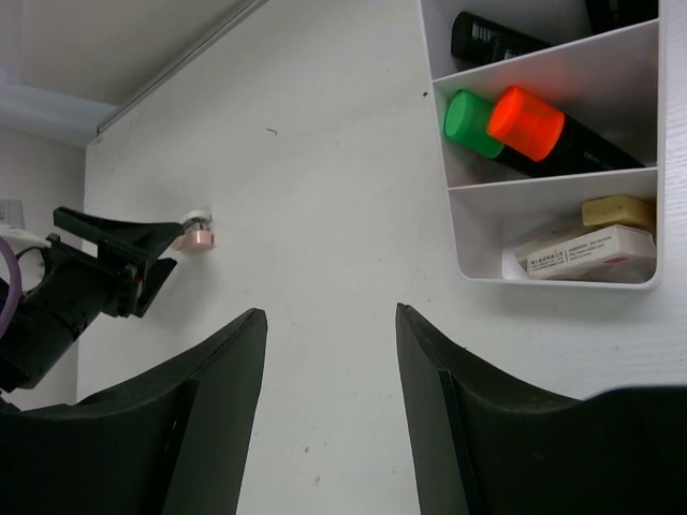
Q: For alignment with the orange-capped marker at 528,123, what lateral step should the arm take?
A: 96 millimeters to the right
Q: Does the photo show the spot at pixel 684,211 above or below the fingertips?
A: above
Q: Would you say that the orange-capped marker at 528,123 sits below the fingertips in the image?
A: no
